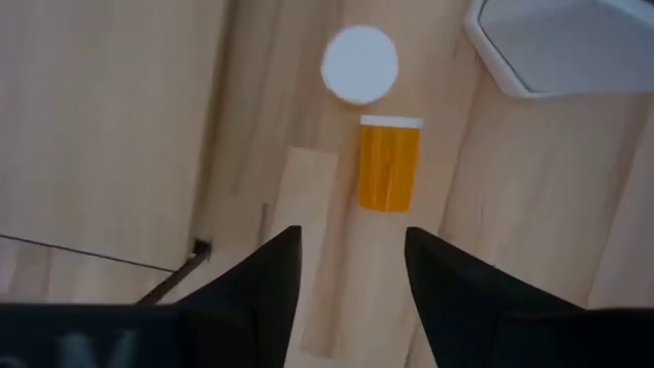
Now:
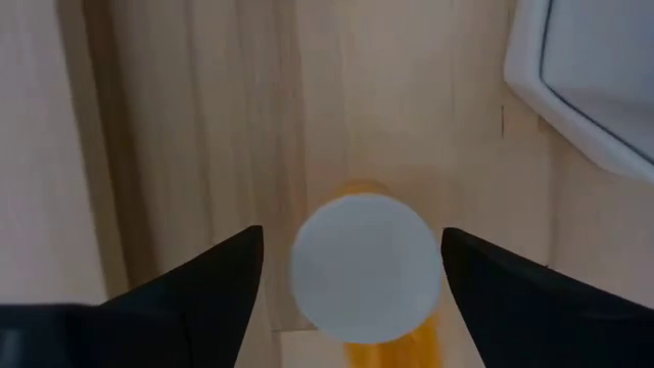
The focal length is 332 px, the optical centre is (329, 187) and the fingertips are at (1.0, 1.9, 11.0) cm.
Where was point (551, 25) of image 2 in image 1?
out of view
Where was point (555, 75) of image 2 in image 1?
[484, 18]
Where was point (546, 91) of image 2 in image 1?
[479, 30]
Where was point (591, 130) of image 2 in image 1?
[496, 56]
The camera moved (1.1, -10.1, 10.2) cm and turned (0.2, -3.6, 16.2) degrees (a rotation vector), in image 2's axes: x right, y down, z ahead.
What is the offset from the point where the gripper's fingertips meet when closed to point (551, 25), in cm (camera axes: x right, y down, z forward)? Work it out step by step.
Match in image 1: out of view, so can't triangulate
Depth ≈ 11.0 cm
Right of the camera ≈ 7.5 cm
Down from the camera ≈ -5.5 cm
Offset = (right, down, depth) − fingertips = (7.5, -5.5, 11.0) − (1.0, 1.9, 11.0) = (6.5, -7.4, 0.0) cm
Between the fingers? no
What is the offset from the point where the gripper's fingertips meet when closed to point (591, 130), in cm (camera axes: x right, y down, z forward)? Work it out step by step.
Match in image 1: (496, 56)
Lens distortion: small
With the camera's turn undone = (496, 56) rotated by (-0.2, 3.6, -16.2) degrees = (477, 8)
Parallax in y = 8 − 130 = -122 px
Pixels from centre = 8 − 187 = -179 px
Depth = (focal length × move down − pixels from centre × move ahead) ÷ parallax = (332 × (-10.1) − (-179) × 10.2) ÷ (-122) = (-3353.2 − (-1825.8)) ÷ (-122) = -1527.4 ÷ (-122) = 12.5 cm
Right of the camera = (x − centre x) × depth ÷ focal length = (591 − 329) × 12.5 ÷ 332 = 9.9 cm
Down from the camera = (y − centre y) × depth ÷ focal length = (130 − 187) × 12.5 ÷ 332 = -2.1 cm
Offset = (right, down, depth) − fingertips = (9.9, -2.1, 12.5) − (1.0, 1.9, 11.0) = (8.9, -4.0, 1.5) cm
Between the fingers? no
